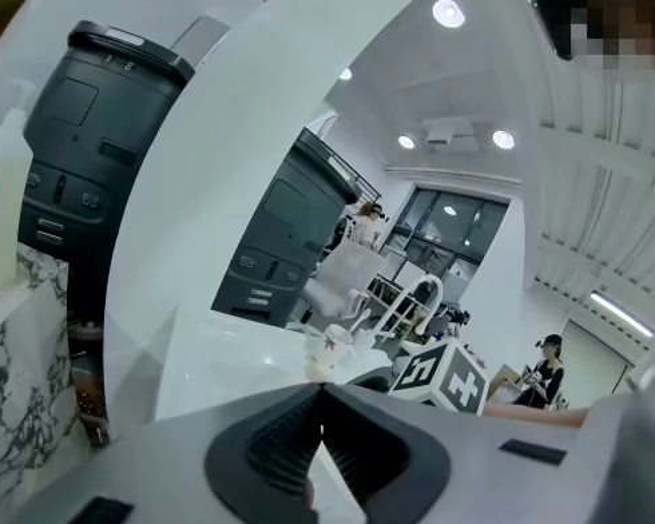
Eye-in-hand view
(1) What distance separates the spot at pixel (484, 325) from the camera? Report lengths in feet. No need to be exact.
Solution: 12 feet.
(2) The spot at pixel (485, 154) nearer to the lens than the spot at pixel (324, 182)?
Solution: No.
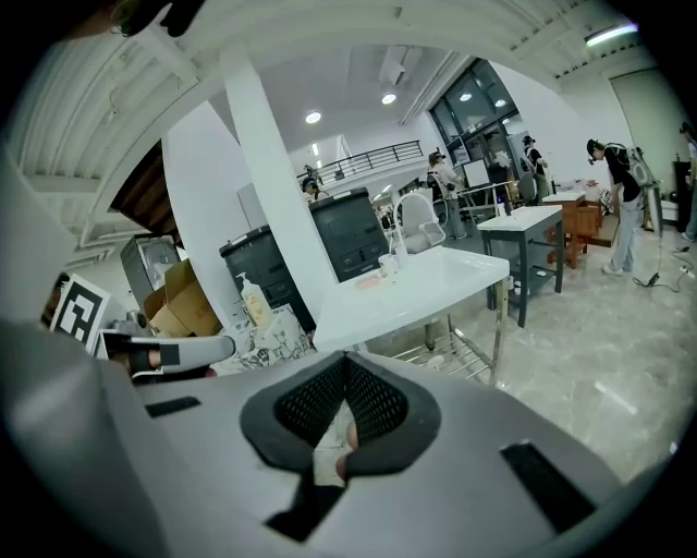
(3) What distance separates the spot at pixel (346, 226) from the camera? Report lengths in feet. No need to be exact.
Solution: 4 feet.
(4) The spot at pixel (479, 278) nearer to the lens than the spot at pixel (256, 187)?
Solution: Yes.
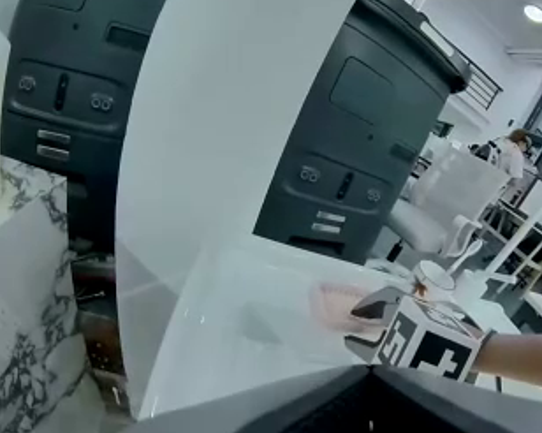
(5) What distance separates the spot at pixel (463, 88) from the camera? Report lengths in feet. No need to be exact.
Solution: 2 feet.
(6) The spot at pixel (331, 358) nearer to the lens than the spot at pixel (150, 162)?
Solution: Yes.
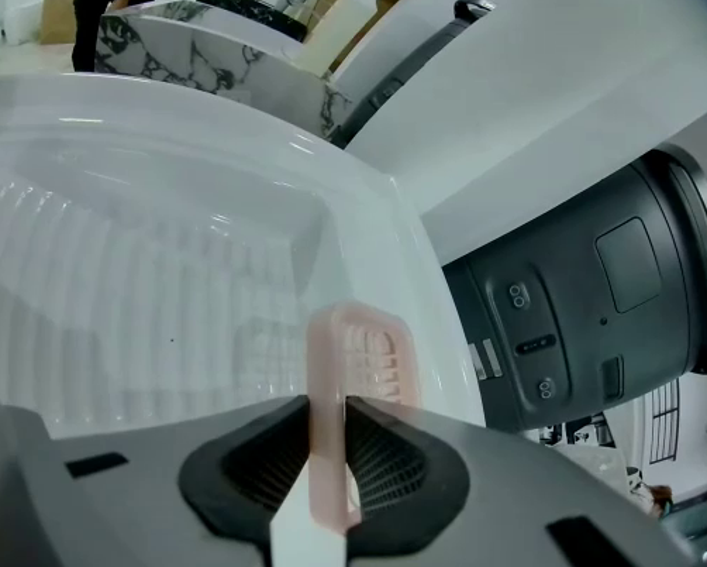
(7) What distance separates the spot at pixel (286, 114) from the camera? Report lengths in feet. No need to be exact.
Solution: 1 foot.
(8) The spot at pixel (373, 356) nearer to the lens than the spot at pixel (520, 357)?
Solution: Yes.
